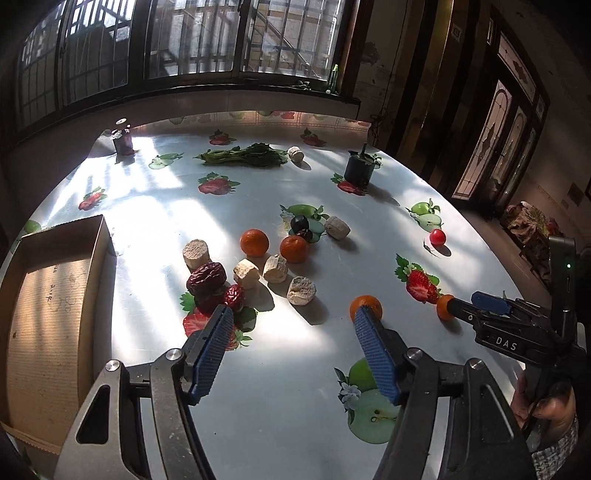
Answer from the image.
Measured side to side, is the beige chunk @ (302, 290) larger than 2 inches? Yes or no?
No.
